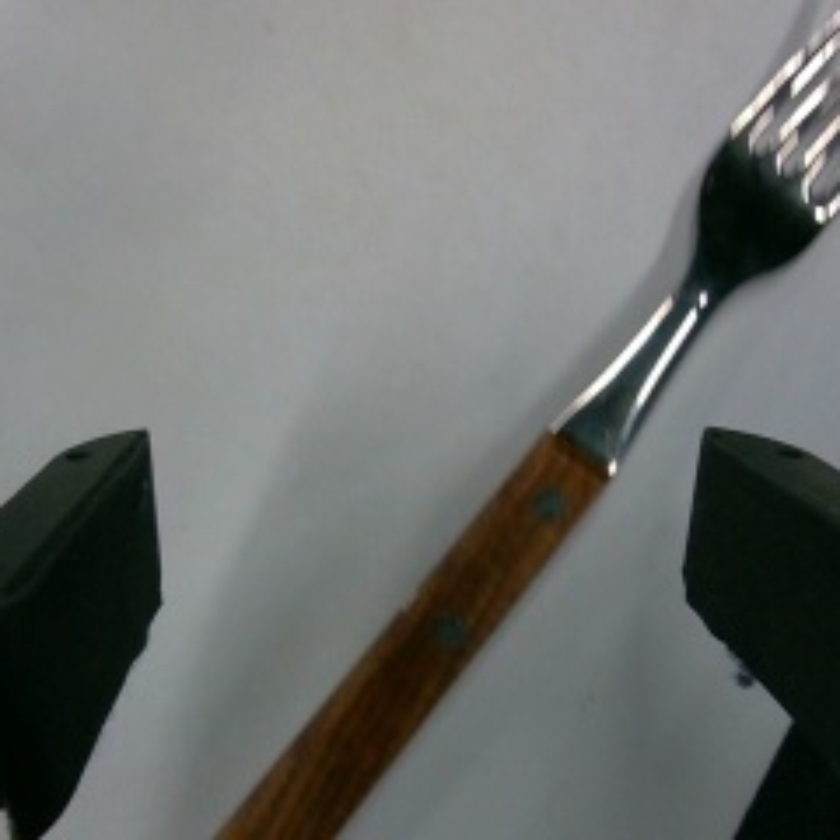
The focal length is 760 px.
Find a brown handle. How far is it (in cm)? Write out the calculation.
Location: (341, 754)
Edges: (386, 634), (449, 684)
Size in pixels = sqrt((449 - 386)**2 + (684 - 634)**2) = 80 px
Physical size ~ 1.5 cm
Distance = focal length * physical size / size in pixels = 760 * 1.5 / 80 = 14.2 cm
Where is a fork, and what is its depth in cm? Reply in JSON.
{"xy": [824, 117], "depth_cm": 13.7}
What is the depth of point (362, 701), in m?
0.138
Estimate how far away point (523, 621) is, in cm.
13.9
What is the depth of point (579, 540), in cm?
13.9
